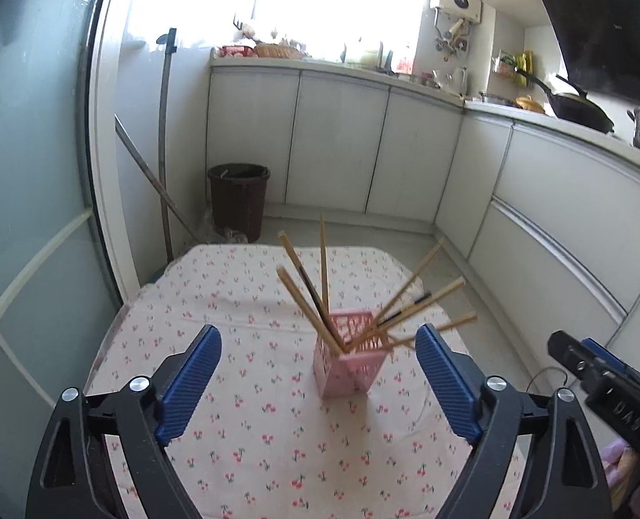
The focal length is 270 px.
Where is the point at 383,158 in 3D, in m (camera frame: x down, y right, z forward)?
(-0.477, 0.301, 1.221)

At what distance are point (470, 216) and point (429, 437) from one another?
1.046 m

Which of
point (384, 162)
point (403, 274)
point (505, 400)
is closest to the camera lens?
point (505, 400)

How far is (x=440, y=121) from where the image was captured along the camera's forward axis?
1117mm

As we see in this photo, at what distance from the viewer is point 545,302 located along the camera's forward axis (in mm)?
639

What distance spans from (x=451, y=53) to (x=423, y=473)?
210.6 centimetres

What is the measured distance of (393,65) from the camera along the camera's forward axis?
1.430 meters

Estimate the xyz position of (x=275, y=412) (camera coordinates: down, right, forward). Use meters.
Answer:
(0.197, -0.057, 0.310)

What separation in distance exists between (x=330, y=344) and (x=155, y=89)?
31.46 inches

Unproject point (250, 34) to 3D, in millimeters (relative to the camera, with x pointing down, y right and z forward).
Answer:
(-1361, -419, 1206)

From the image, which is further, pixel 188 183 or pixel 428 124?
pixel 428 124

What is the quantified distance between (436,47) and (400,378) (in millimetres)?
1950

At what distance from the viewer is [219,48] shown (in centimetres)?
91.0

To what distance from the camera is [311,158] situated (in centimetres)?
120.2

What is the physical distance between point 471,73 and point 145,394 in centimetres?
205.4

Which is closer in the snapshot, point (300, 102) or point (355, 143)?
point (300, 102)

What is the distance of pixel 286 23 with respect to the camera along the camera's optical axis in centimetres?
125.6

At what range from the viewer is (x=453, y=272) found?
118.9 cm

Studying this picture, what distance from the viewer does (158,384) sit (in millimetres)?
70

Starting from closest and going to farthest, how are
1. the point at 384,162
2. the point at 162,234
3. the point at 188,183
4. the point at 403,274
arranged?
the point at 403,274, the point at 162,234, the point at 188,183, the point at 384,162

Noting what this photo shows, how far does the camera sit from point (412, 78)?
3.769 feet

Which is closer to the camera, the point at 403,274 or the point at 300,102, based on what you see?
the point at 403,274

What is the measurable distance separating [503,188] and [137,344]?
119.0cm
